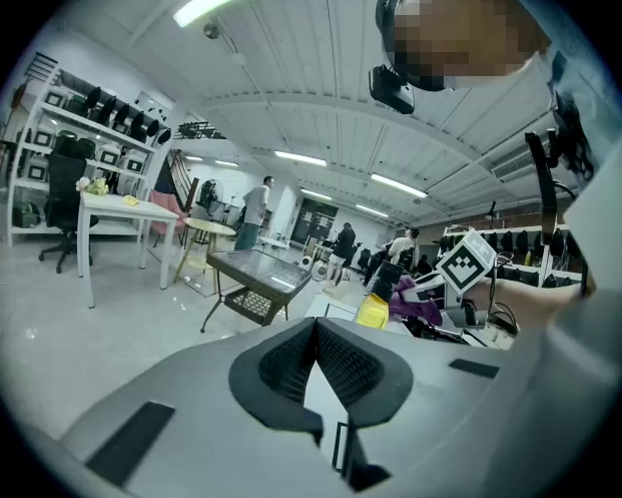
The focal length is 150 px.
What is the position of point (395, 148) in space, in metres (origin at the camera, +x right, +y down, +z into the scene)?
(1.512, -1.792, 2.183)

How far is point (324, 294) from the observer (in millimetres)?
1675

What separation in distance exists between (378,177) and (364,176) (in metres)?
0.887

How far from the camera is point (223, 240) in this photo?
3848mm

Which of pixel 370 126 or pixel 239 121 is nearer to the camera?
pixel 370 126

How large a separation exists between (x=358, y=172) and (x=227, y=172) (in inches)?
177.17

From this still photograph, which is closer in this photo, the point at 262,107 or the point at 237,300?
the point at 237,300

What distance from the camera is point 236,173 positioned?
474.6 cm

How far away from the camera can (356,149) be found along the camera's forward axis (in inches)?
106.22

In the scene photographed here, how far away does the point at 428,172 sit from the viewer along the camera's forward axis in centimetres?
236.5

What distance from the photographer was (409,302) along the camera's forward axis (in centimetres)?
27.9

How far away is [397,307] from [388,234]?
204.12 inches

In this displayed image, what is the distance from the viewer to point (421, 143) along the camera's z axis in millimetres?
1759

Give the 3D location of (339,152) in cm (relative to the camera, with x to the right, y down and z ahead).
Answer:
(63.2, -217.4, 301.9)

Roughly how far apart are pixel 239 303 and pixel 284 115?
313.4 cm

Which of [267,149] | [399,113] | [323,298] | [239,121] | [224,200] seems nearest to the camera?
[323,298]

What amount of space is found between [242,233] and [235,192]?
2.985 meters

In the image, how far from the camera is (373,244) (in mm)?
4868

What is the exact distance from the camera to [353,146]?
2632 mm

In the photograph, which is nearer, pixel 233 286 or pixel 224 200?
pixel 233 286

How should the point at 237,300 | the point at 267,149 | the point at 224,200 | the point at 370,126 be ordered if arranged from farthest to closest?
the point at 224,200, the point at 267,149, the point at 370,126, the point at 237,300

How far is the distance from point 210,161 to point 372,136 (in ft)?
18.773

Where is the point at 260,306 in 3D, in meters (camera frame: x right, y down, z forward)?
(-0.400, 0.459, 1.142)
